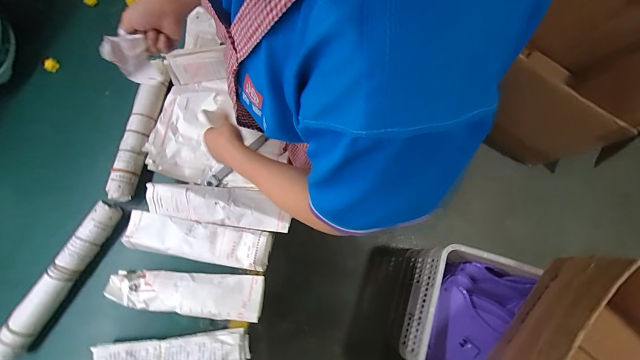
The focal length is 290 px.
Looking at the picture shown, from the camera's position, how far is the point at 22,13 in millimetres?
657

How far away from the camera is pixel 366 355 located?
114.0cm

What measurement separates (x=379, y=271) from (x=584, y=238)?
3.330 ft

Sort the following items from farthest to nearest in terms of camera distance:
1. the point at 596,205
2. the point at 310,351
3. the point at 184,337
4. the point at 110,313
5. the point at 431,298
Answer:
the point at 596,205 → the point at 310,351 → the point at 431,298 → the point at 110,313 → the point at 184,337

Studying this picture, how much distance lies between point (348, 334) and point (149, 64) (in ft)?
3.766

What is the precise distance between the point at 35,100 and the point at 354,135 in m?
0.899

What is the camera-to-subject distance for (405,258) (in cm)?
125.3

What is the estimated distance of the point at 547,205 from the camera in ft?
4.753

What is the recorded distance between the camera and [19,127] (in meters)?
0.667

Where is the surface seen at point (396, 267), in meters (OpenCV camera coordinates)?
(0.330, 0.374, 1.243)

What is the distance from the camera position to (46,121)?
705 mm

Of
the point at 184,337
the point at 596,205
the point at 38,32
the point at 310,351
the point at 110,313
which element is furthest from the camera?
the point at 596,205

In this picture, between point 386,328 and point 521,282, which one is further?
point 386,328

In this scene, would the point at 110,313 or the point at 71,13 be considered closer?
the point at 110,313

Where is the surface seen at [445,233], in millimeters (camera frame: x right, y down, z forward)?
(607, 257, 1395)

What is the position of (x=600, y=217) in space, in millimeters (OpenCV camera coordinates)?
(1333, 177, 1377)

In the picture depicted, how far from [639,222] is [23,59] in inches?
89.67

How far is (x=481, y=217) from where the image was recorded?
1.455 meters

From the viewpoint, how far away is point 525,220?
1.441 metres

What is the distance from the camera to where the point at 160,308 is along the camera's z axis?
0.548m

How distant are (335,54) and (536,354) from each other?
874 millimetres

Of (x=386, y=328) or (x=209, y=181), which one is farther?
(x=386, y=328)

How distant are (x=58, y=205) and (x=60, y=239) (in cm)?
8.7
